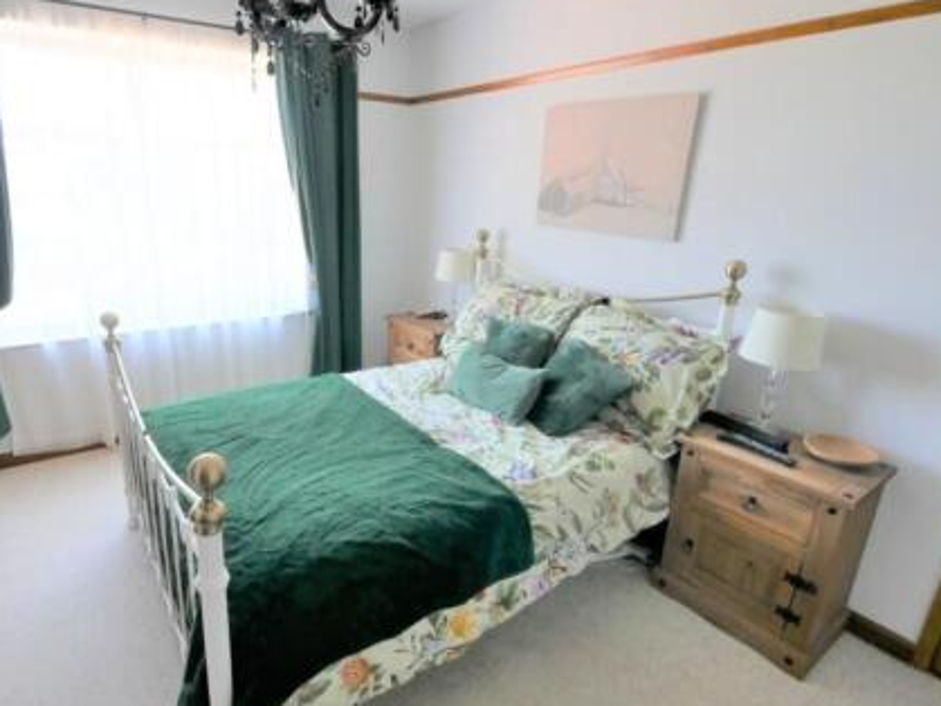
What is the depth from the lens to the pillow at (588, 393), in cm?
210.5
